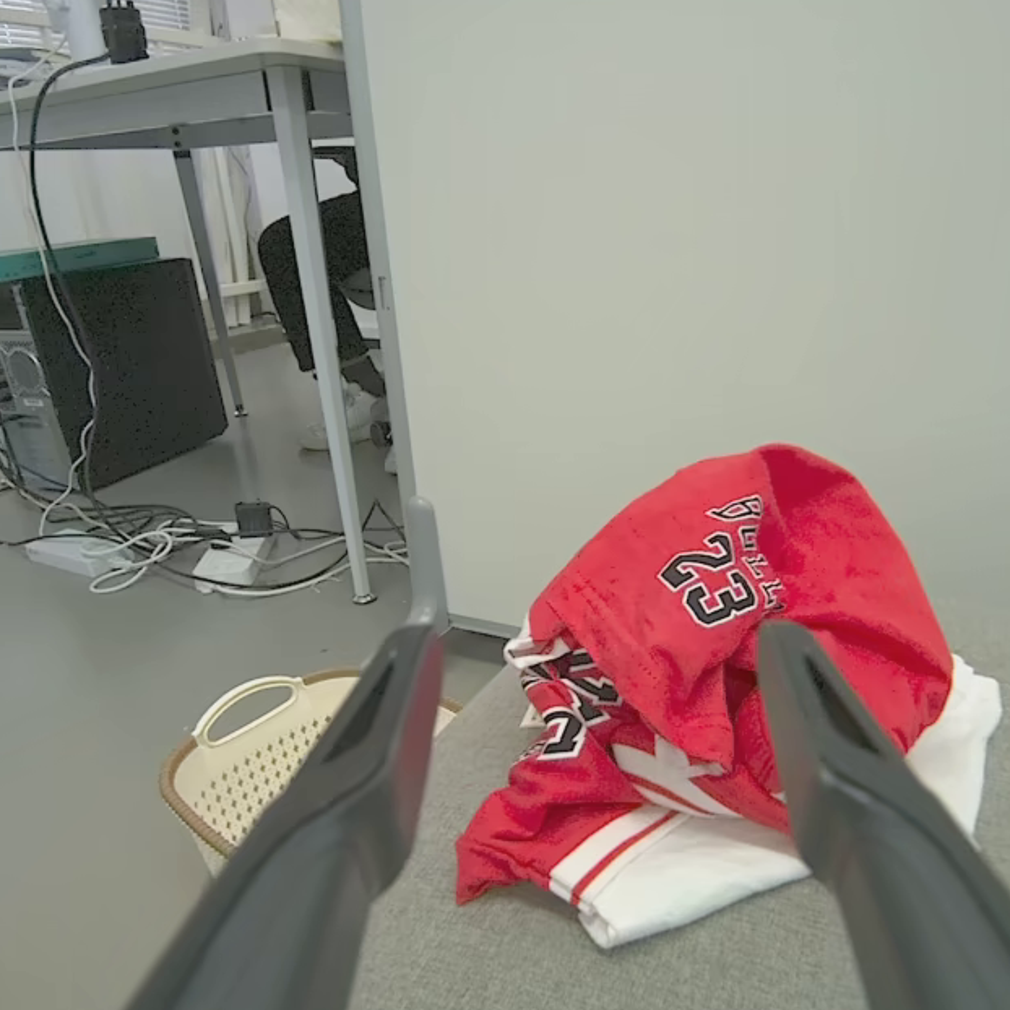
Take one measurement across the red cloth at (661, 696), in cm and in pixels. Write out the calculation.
Real size: about 21.1 cm
Edges: (473, 819), (899, 541)
Size in pixels = sqrt((899 - 473)^2 + (819 - 541)^2) = 509 px
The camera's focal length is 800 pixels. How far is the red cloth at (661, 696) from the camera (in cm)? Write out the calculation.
Depth = focal length * real size / size in pixels = 800 * 21.1 / 509 = 33.2 cm
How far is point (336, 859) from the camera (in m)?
0.07
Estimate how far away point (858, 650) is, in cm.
31.6
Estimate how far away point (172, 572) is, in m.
1.47
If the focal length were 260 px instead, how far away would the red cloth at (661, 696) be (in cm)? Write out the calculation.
Depth = focal length * real size / size in pixels = 260 * 21.1 / 509 = 10.8 cm
